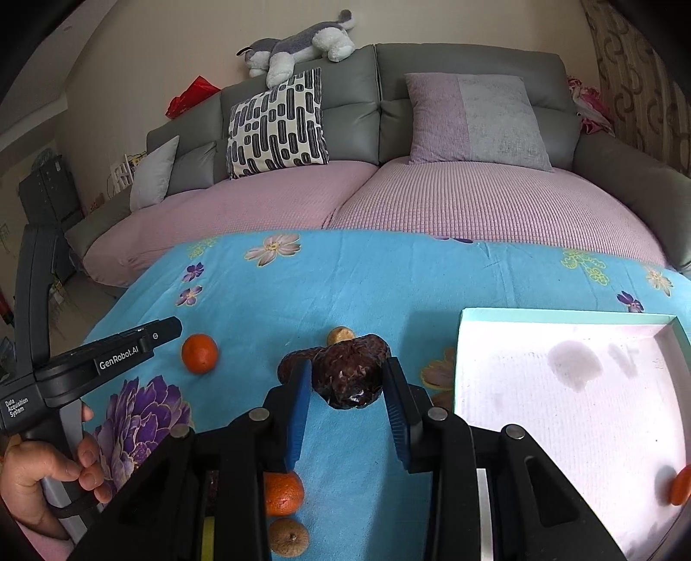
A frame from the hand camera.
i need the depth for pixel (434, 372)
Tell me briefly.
Roughly 189mm from the viewpoint.
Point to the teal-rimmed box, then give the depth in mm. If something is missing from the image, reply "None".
(562, 317), 164mm
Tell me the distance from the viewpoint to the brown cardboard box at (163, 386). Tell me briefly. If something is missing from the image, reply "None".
None
